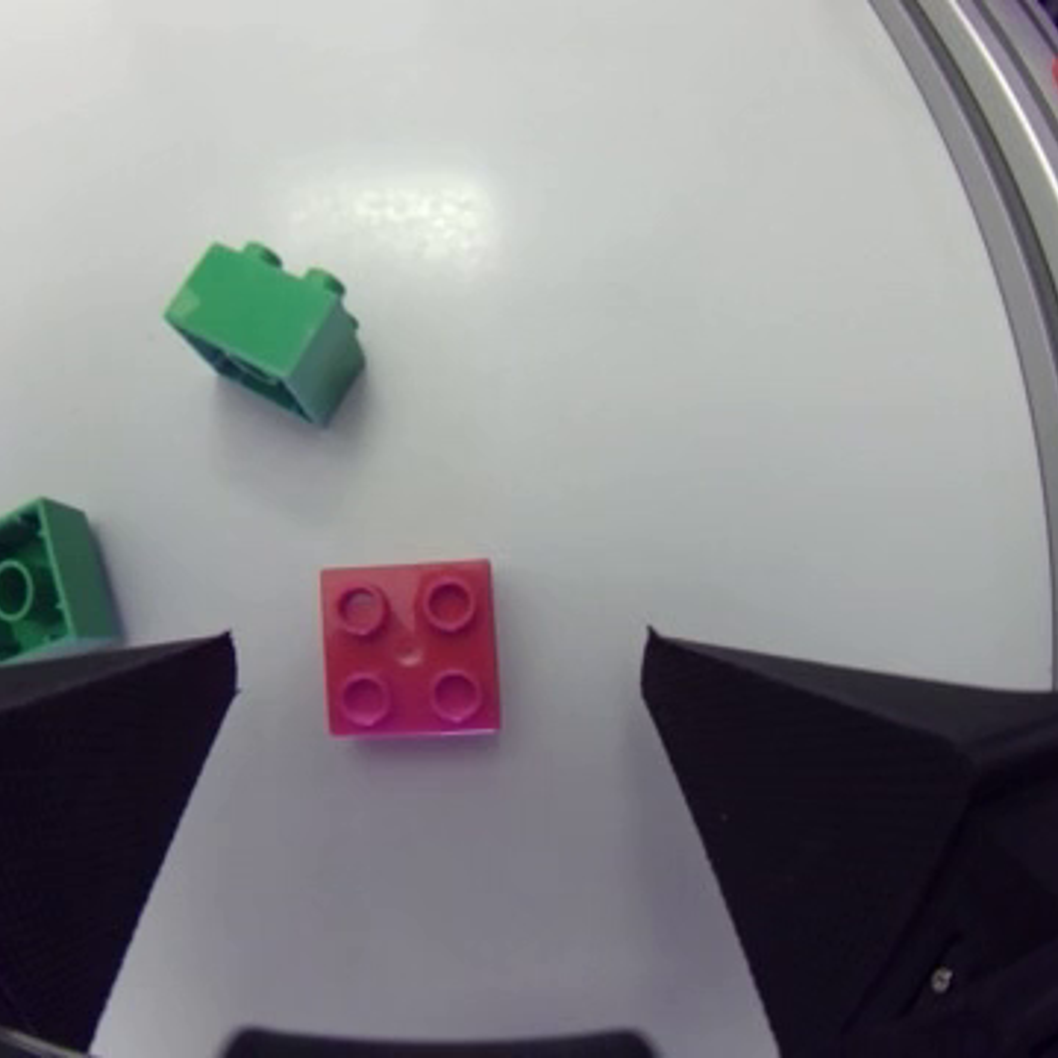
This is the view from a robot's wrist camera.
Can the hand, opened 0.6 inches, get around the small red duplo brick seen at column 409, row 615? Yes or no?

No.

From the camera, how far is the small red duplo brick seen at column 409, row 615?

4.7 inches.

